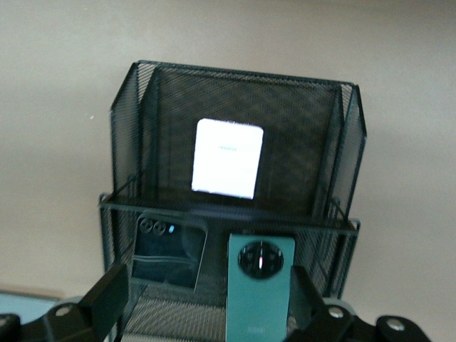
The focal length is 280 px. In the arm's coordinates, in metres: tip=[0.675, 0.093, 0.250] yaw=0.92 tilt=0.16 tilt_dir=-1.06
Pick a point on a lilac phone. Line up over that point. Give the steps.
Lilac phone: at (226, 159)
Going straight down, the gripper lands at: (231, 168)
Gap right in the picture ≈ -0.007 m
Gap up in the picture ≈ 0.015 m
Picture right, in the arm's axes = (cos(yaw), sin(yaw)) = (cos(0.92), sin(0.92)) = (0.606, 0.796)
Picture up, in the arm's axes = (-sin(yaw), cos(yaw)) = (-0.796, 0.606)
Move = gap right * picture right + gap up * picture up = -0.007 * (0.606, 0.796) + 0.015 * (-0.796, 0.606) = (-0.016, 0.004) m
Goal = tip + move = (0.675, 0.093) + (-0.016, 0.004) = (0.659, 0.097) m
Distance to move = sqrt((-0.016)^2 + 0.004^2) = 0.016 m
Already lined up (within 0.02 m)? 0.016 < 0.02, so yes
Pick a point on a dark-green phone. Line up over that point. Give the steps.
Dark-green phone: at (260, 296)
Going straight down, the gripper lands at: (231, 168)
Gap right in the picture ≈ 0.037 m
Gap up in the picture ≈ -0.108 m
Picture right, in the arm's axes = (cos(yaw), sin(yaw)) = (cos(0.92), sin(0.92)) = (0.606, 0.796)
Picture up, in the arm's axes = (-sin(yaw), cos(yaw)) = (-0.796, 0.606)
Move = gap right * picture right + gap up * picture up = 0.037 * (0.606, 0.796) + (-0.108) * (-0.796, 0.606) = (0.108, -0.036) m
Goal = tip + move = (0.675, 0.093) + (0.108, -0.036) = (0.783, 0.057) m
Distance to move = sqrt(0.108^2 + (-0.036)^2) = 0.114 m
Already lined up (within 0.02 m)? 0.114 >= 0.02, so no
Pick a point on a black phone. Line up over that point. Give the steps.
Black phone: at (169, 249)
Going straight down, the gripper lands at: (231, 168)
Gap right in the picture ≈ -0.060 m
Gap up in the picture ≈ -0.056 m
Picture right, in the arm's axes = (cos(yaw), sin(yaw)) = (cos(0.92), sin(0.92)) = (0.606, 0.796)
Picture up, in the arm's axes = (-sin(yaw), cos(yaw)) = (-0.796, 0.606)
Move = gap right * picture right + gap up * picture up = -0.060 * (0.606, 0.796) + (-0.056) * (-0.796, 0.606) = (0.008, -0.082) m
Goal = tip + move = (0.675, 0.093) + (0.008, -0.082) = (0.683, 0.011) m
Distance to move = sqrt(0.008^2 + (-0.082)^2) = 0.082 m
Already lined up (within 0.02 m)? 0.082 >= 0.02, so no
